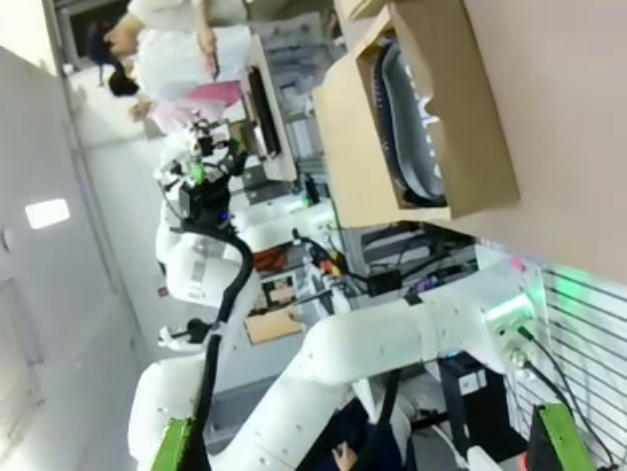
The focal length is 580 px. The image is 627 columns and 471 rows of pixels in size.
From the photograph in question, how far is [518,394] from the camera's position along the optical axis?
1103 millimetres

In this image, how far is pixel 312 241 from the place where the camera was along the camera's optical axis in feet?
8.965

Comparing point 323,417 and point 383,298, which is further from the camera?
point 383,298

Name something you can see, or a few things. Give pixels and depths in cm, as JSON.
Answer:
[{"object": "box", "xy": [460, 122], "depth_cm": 60.6}, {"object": "case", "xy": [399, 122], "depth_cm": 70.6}]

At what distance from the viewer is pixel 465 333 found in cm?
93.7

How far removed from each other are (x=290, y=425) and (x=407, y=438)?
2.445 metres

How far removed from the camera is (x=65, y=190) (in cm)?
512.5

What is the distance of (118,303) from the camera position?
19.010 feet

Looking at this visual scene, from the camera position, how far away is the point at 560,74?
1.552 feet

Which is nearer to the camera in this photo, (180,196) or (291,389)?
(291,389)

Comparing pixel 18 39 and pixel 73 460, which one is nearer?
pixel 73 460

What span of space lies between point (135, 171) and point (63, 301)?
2167mm

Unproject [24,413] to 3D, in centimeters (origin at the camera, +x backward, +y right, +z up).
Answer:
(-295.1, -165.6, -98.8)

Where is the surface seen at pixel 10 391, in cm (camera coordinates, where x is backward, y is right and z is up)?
(-287.9, -169.6, -83.8)

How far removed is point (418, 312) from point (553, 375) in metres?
0.268

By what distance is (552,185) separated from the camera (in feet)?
1.795

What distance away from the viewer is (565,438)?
0.109m

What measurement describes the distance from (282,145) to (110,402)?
3062 millimetres
